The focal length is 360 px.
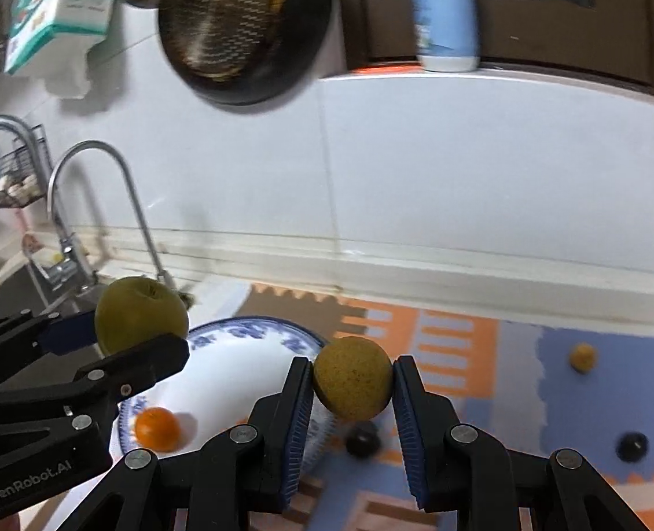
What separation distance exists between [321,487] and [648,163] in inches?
16.23

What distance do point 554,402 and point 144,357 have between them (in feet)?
1.007

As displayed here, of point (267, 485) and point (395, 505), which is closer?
point (267, 485)

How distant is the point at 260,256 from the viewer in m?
0.465

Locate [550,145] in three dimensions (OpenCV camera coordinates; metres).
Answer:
(0.206, -0.114, 0.272)

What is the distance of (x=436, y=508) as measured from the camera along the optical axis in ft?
0.196

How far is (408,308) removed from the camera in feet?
1.250

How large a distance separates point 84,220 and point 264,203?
495mm

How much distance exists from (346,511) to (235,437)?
0.190 meters

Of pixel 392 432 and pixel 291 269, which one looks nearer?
pixel 392 432

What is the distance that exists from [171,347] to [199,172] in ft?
1.175

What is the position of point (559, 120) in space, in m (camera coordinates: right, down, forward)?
(0.210, -0.135, 0.256)

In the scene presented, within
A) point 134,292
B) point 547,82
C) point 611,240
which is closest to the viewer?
point 134,292

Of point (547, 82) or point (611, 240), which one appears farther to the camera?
point (611, 240)

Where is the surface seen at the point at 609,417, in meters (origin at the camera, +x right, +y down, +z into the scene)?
(0.243, 0.133, 0.215)

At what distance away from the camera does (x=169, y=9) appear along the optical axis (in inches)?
11.38

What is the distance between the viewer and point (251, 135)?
390 millimetres

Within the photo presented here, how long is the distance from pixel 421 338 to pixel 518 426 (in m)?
0.135

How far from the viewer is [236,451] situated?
6.8 cm

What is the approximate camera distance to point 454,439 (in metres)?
0.068

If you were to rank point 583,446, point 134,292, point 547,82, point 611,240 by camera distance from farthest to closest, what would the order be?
1. point 611,240
2. point 547,82
3. point 583,446
4. point 134,292

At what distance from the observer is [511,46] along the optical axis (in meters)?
0.289

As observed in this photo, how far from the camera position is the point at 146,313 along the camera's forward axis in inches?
5.83
